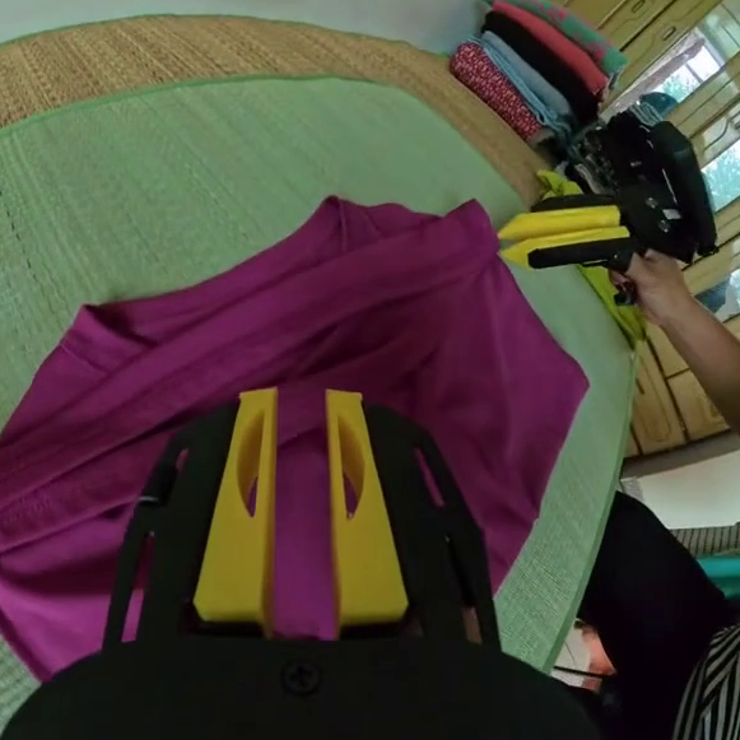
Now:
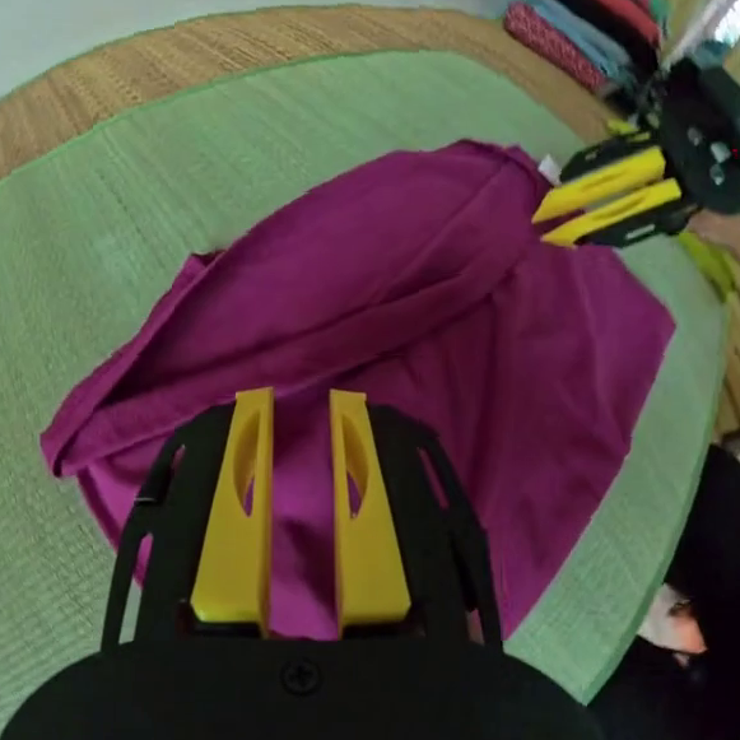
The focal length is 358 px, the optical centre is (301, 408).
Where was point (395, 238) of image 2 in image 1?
[314, 296]
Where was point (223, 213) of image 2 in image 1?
[126, 251]
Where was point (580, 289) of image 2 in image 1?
[498, 352]
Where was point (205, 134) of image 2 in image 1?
[120, 151]
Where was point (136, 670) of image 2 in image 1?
on the gripper
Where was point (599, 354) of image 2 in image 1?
[513, 420]
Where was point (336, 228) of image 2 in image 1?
[251, 280]
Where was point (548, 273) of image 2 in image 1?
[467, 335]
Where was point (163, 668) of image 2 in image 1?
on the gripper
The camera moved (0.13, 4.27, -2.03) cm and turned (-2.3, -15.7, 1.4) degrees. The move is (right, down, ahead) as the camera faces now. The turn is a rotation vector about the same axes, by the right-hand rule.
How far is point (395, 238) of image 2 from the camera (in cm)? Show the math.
Match in image 1: (314, 296)
Lens distortion: too large to triangulate
Depth: about 27.4 cm
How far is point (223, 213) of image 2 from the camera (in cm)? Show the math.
Match in image 1: (126, 251)
Lens distortion: too large to triangulate
Depth: about 27.5 cm
